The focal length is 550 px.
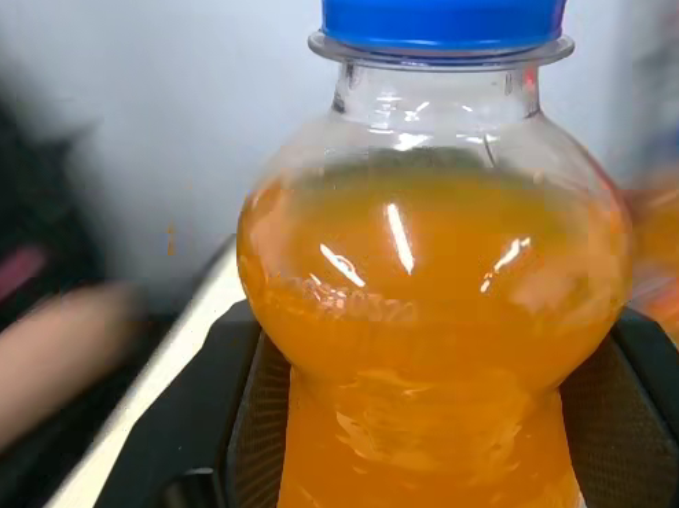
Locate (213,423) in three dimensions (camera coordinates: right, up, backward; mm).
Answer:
(-14, -19, -63)

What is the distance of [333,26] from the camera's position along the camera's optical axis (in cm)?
6.5

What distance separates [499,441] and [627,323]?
0.03m

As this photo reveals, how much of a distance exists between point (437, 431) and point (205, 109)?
836 millimetres

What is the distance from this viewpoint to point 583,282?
0.07m

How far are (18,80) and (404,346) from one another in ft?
3.27

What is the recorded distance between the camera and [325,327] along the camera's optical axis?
0.218 feet

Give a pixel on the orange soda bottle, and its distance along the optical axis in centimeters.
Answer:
(430, 339), 6.4 centimeters

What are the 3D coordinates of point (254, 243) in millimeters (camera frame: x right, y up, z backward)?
(-11, 1, -71)

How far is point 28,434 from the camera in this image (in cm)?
46.9

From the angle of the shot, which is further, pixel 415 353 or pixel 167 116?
pixel 167 116

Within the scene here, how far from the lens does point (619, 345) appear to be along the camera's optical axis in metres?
0.07

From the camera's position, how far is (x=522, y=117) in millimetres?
68

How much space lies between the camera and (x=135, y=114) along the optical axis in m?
0.86

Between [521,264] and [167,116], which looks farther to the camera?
[167,116]

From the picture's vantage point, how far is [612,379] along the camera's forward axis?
70 millimetres

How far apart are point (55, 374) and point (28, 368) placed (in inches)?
0.86
